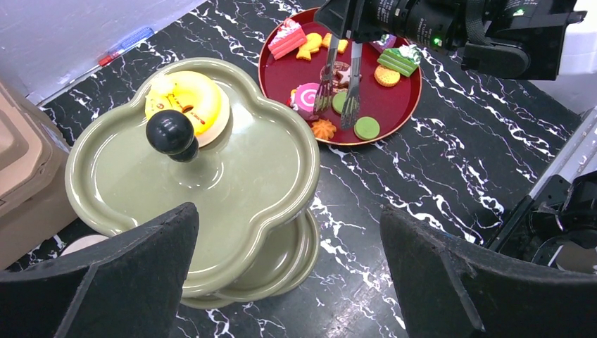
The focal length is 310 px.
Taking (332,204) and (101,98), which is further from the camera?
(101,98)

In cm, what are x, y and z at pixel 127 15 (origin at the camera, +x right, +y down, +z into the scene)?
(-30.6, -28.9, 55.7)

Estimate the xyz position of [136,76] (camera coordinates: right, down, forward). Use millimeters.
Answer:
(-292, -178, 563)

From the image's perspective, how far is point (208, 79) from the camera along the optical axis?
0.255 meters

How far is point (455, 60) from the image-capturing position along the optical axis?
24.07 inches

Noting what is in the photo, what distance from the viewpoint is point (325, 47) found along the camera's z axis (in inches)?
23.68

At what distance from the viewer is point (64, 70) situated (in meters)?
0.546

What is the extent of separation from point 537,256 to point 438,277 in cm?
52.5

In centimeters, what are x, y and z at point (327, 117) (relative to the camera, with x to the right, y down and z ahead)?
(6.3, -9.9, 55.0)

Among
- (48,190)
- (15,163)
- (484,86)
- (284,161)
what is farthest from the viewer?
(484,86)

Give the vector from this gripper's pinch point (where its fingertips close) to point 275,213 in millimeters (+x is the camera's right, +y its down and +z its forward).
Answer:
(-11, 15, 89)

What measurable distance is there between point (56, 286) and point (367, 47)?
0.638m

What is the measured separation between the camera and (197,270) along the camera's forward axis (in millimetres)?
231

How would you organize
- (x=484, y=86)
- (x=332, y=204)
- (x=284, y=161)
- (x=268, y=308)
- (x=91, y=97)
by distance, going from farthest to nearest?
(x=484, y=86) → (x=91, y=97) → (x=332, y=204) → (x=268, y=308) → (x=284, y=161)

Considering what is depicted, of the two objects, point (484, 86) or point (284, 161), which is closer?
point (284, 161)

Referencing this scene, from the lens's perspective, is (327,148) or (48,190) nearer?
(48,190)

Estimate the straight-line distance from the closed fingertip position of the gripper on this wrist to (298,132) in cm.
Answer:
12.2

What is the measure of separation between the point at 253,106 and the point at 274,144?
0.039 m

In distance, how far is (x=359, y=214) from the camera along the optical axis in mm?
501

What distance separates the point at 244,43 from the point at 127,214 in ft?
1.512

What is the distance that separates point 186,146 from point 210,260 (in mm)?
93

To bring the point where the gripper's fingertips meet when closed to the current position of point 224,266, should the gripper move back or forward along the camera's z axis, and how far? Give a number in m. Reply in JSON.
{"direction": "forward", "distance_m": 0.077}

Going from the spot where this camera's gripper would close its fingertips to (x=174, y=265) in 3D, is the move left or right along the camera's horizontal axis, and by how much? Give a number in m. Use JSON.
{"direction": "left", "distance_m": 0.045}

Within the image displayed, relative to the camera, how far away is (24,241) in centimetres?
41.5

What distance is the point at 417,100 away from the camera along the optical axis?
0.545 metres

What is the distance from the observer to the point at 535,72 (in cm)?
27.0

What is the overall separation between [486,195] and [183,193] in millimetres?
507
